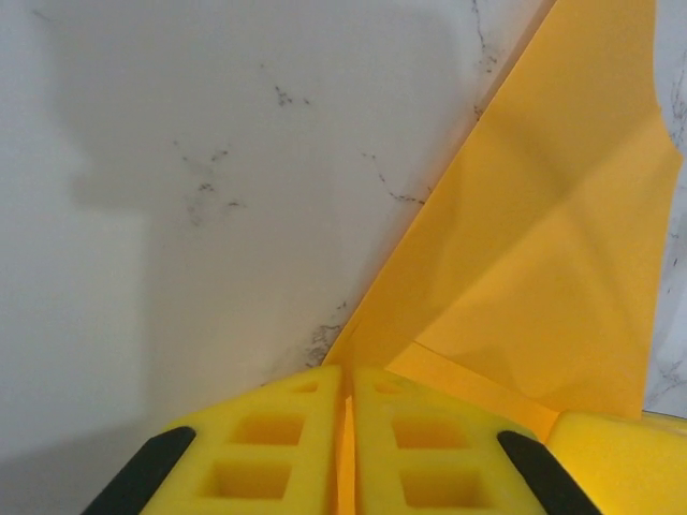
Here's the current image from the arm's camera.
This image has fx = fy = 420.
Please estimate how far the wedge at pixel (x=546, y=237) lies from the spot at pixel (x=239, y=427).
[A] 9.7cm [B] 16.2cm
[A]
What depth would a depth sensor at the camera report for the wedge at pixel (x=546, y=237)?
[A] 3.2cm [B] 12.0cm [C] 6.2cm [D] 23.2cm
[B]
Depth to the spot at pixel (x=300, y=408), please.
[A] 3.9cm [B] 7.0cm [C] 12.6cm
[B]
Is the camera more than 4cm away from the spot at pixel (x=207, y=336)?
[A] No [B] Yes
[B]
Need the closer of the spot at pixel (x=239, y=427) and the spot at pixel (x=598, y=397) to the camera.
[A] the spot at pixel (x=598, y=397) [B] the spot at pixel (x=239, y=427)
[B]
